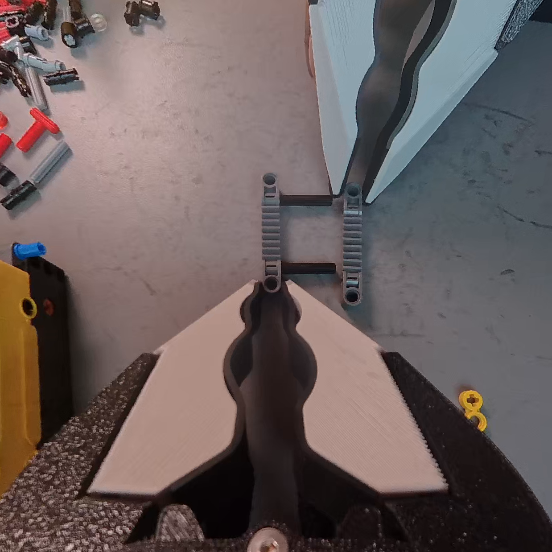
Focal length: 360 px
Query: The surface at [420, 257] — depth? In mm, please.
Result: ~160 mm.
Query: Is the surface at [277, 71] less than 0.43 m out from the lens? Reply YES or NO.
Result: YES.
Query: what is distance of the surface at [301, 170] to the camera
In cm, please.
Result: ~17.7 cm.
